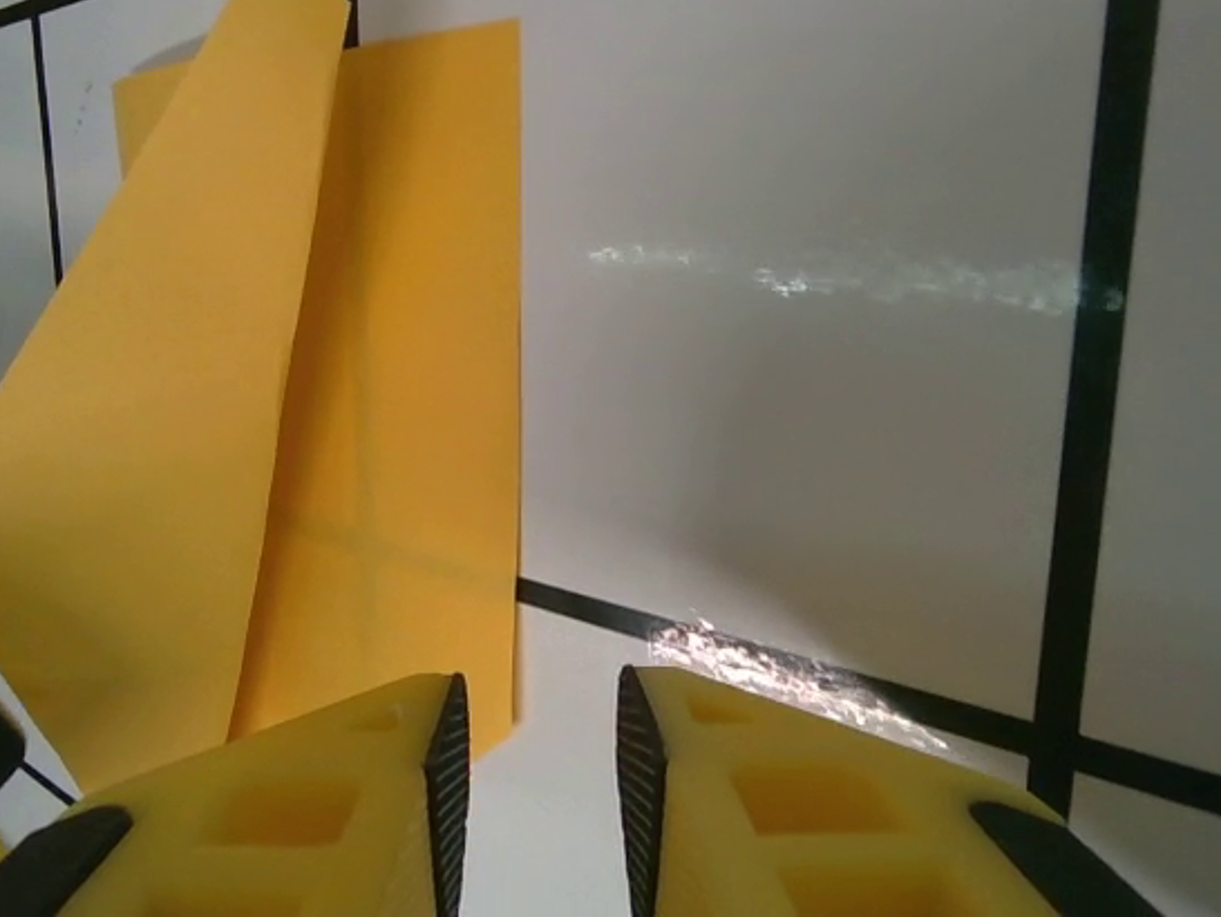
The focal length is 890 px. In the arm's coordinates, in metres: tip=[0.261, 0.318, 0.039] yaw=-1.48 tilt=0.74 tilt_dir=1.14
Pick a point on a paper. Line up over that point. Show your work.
Paper: at (209, 524)
Where the gripper would land: (670, 635)
Gap right in the picture ≈ -0.073 m
Gap up in the picture ≈ 0.008 m
Picture right, in the arm's axes = (cos(yaw), sin(yaw)) = (cos(-1.48), sin(-1.48)) = (0.091, -0.996)
Picture up, in the arm's axes = (-sin(yaw), cos(yaw)) = (0.996, 0.091)
Move = gap right * picture right + gap up * picture up = -0.073 * (0.091, -0.996) + 0.008 * (0.996, 0.091) = (0.001, 0.073) m
New position = tip + move = (0.261, 0.318) + (0.001, 0.073) = (0.262, 0.391) m
Length of the move = sqrt(0.001^2 + 0.073^2) = 0.073 m
Already lined up (within 0.02 m)? 0.073 >= 0.02, so no
